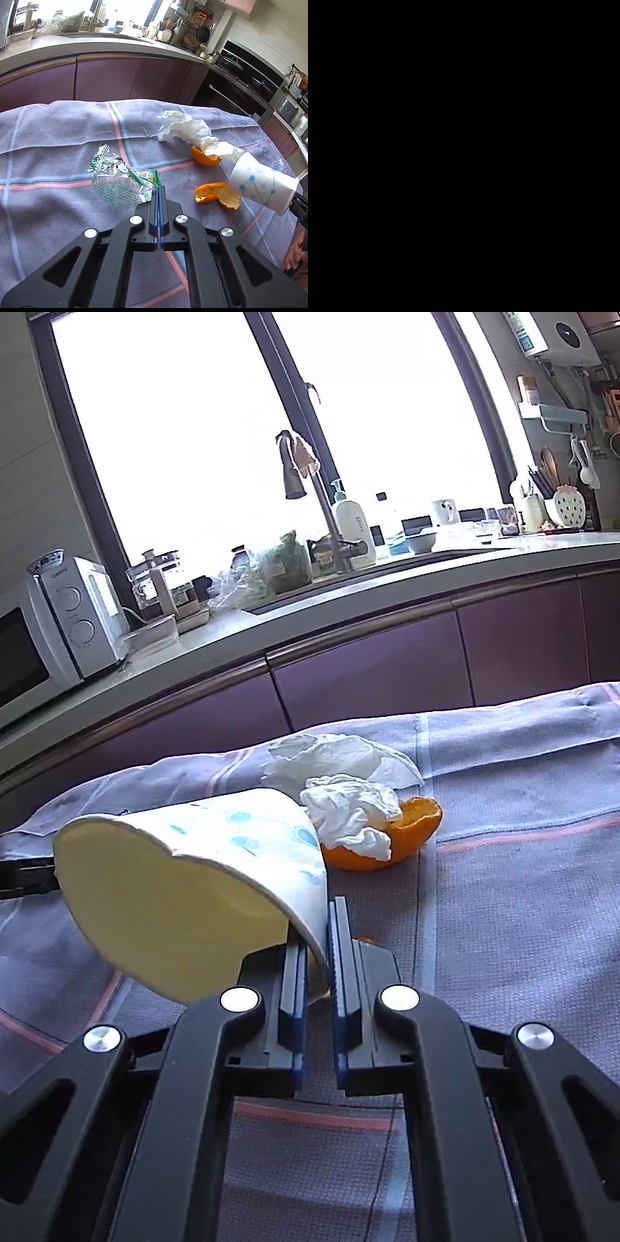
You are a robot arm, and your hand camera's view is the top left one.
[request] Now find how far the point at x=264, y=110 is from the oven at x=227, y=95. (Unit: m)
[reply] It's about 0.456 meters.
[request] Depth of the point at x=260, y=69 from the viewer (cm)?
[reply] 122.1 centimeters, roughly.
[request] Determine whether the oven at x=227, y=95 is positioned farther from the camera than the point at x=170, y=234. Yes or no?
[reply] yes
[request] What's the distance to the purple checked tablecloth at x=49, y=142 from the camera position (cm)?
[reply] About 15.3 centimeters.
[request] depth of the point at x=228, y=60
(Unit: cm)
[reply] The point at x=228, y=60 sits about 120.6 centimeters away.
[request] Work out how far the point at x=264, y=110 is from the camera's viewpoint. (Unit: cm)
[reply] Estimated at 117.1 centimeters.
